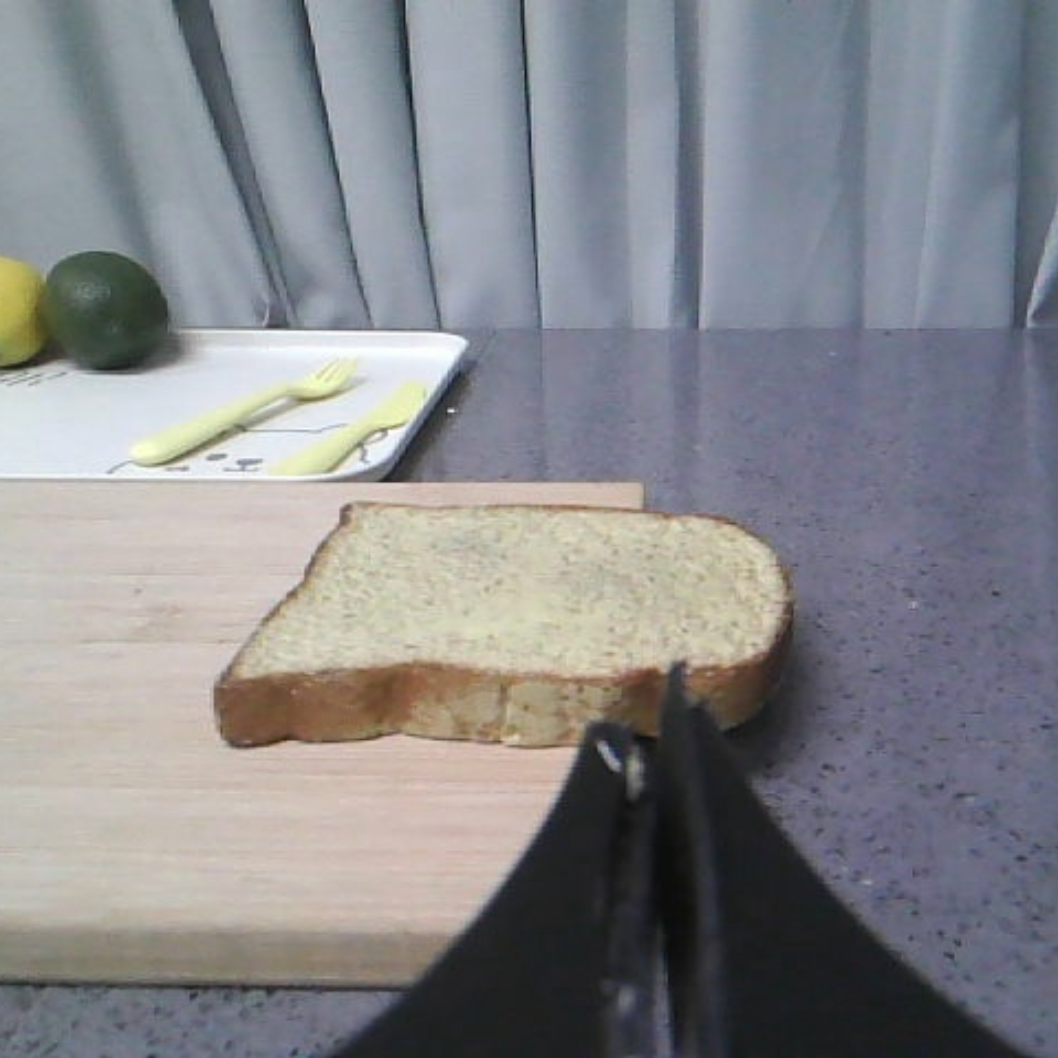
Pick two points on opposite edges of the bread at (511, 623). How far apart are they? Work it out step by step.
Physical span ≈ 14.1 cm
Edge pixels: (261, 623), (790, 623)
Span in pixels = 790 − 261 = 529 px
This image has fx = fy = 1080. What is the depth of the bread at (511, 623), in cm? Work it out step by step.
Distance = focal length × physical span ÷ span in pixels = 1080 × 14.1 ÷ 529 = 28.8 cm
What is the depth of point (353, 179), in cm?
73.4
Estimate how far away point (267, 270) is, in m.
0.75
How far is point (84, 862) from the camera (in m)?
0.23
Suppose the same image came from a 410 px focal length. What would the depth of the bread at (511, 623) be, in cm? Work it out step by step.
Distance = focal length × physical span ÷ span in pixels = 410 × 14.1 ÷ 529 = 10.9 cm
